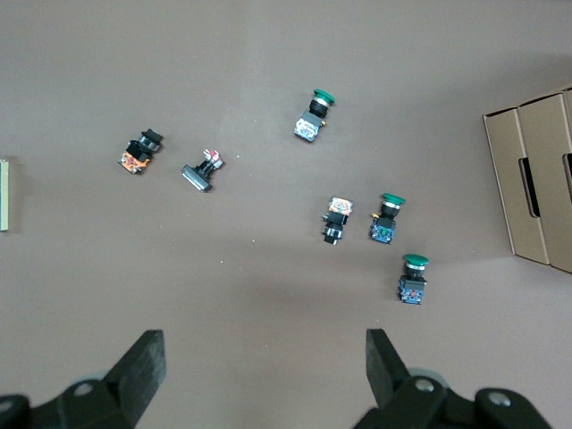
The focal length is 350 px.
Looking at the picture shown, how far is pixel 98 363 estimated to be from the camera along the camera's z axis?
0.628m

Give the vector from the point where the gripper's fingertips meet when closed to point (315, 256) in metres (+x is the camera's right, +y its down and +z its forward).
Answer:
(0.058, 0.009, 0.428)

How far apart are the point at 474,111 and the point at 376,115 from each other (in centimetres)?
15.8

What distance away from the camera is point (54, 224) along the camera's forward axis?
1.982 ft

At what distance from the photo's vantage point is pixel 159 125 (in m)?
0.580

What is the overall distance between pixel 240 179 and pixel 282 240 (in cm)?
12.6

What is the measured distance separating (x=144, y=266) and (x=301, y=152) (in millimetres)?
339

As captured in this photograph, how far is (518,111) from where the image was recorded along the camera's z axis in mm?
474

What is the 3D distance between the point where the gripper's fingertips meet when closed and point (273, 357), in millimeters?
490

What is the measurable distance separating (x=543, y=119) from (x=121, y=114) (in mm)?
623

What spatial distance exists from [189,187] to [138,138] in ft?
0.388

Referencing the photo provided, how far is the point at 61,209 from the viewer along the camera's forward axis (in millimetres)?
601

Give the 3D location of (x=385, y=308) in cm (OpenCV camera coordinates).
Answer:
(16.8, 16.1, 59.6)

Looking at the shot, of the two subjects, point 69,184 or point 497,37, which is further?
point 69,184

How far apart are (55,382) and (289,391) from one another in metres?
0.433

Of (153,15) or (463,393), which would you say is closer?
(153,15)

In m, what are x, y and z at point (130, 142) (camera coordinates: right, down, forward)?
(-0.256, -0.119, 0.556)

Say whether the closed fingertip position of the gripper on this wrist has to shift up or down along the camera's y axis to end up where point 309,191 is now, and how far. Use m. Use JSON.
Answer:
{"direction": "up", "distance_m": 0.100}

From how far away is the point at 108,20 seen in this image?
56.6cm

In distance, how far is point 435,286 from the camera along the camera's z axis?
58.9 cm

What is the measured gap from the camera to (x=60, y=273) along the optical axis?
61.3 centimetres

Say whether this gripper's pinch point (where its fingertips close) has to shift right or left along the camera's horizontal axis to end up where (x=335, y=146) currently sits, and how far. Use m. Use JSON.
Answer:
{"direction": "right", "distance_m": 0.089}

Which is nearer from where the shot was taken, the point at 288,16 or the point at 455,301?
the point at 288,16

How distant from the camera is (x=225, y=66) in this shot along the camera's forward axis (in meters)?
0.566

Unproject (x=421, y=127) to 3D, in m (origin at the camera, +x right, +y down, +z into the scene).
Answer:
(0.218, -0.145, 0.564)
